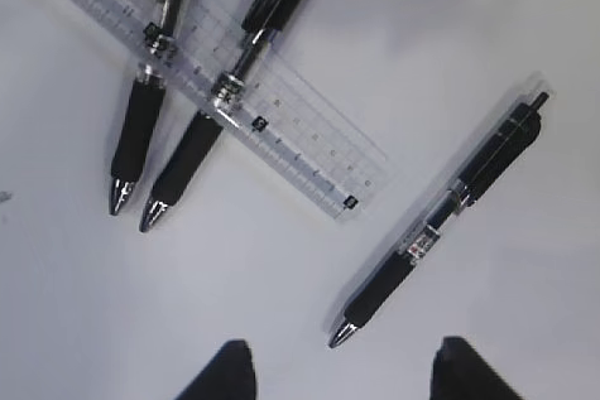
### how far do the fingers have to go forward to get to the ruler at x=310, y=160
Tell me briefly.
Around 14.8 centimeters forward.

### Is the ruler at x=310, y=160 right of the gripper or left of it? Tell me briefly.
Left!

